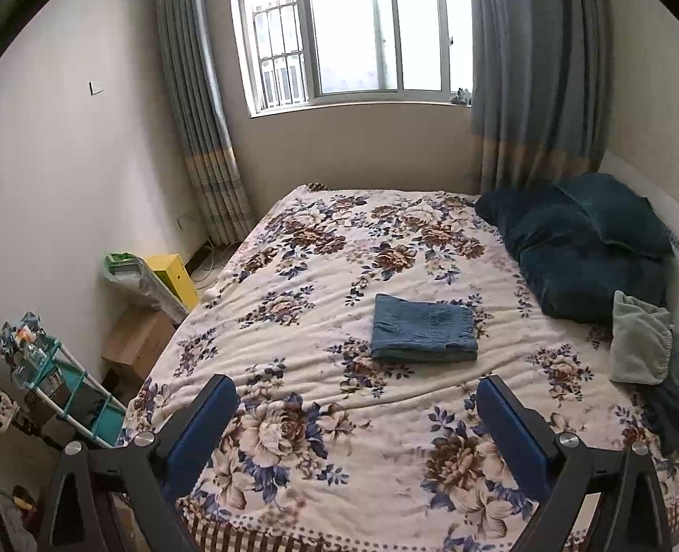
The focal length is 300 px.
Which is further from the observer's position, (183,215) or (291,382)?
(183,215)

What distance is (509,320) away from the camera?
2.614 ft

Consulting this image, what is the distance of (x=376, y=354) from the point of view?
733 mm

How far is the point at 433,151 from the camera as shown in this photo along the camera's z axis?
153.2 centimetres

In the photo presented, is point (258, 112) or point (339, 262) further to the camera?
point (258, 112)

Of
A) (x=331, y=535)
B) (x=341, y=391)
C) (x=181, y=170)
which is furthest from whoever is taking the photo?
(x=181, y=170)

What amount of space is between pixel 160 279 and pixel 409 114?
1683mm

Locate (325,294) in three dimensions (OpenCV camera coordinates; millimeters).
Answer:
(-47, 62, 970)

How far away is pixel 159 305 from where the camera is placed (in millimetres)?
1383

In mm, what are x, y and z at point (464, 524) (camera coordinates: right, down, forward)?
(245, 496, 392)

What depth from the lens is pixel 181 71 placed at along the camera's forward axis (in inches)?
52.12

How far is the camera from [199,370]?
30.45 inches

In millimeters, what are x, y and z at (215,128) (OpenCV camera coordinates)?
(-800, -949, 1604)

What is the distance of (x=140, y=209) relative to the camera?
1.472 meters

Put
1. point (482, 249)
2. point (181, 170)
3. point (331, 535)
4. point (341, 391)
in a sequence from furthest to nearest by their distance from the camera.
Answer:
point (181, 170), point (482, 249), point (341, 391), point (331, 535)

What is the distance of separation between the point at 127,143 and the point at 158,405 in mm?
1471

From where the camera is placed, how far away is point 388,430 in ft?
1.963

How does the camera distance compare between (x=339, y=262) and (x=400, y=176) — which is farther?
(x=400, y=176)

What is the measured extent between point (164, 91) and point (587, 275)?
2430mm

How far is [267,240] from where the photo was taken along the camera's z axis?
4.254 feet

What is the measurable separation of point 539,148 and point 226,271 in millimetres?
1728

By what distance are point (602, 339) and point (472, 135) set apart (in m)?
1.201

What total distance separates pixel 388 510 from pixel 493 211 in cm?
120.5
